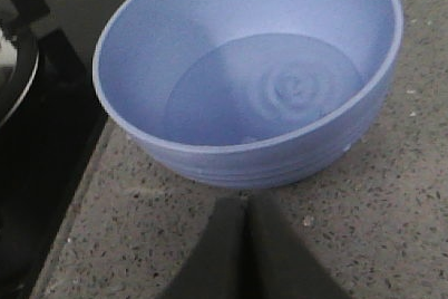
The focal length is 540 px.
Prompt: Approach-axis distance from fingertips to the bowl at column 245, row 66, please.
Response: 8.4in

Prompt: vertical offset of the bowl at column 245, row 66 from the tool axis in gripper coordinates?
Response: down: 1.3in

